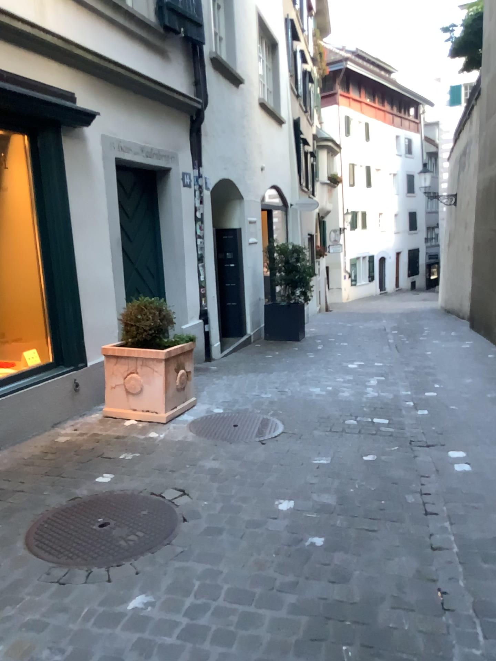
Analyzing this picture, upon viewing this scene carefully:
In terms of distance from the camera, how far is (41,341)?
15.2 feet

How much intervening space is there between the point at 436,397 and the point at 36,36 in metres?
4.25

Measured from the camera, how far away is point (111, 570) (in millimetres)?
2191

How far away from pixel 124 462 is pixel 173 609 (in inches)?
60.0

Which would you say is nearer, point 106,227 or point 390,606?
point 390,606

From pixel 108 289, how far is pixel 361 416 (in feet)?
7.93

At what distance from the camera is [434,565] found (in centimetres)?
218

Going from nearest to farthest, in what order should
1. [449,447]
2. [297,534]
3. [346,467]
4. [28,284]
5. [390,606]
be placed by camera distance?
[390,606], [297,534], [346,467], [449,447], [28,284]

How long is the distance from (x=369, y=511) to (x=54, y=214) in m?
3.04

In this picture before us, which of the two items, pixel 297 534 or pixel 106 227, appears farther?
pixel 106 227

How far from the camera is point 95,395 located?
177 inches

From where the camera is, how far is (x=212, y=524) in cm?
256

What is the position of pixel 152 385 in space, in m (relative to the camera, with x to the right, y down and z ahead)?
(-0.71, 0.46, 4.12)

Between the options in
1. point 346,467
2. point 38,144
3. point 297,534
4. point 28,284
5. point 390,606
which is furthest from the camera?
point 28,284

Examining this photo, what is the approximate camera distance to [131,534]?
2486 millimetres

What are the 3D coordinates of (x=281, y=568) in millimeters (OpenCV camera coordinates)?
(138, 973, 2172)

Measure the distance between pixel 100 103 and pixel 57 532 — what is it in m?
3.46

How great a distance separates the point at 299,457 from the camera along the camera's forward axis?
3.41 meters

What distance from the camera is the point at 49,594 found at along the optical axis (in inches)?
80.0

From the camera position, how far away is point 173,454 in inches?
138

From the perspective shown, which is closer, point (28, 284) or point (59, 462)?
point (59, 462)

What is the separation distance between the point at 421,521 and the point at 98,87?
402cm

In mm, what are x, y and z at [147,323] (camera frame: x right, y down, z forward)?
(-766, -4, 4203)
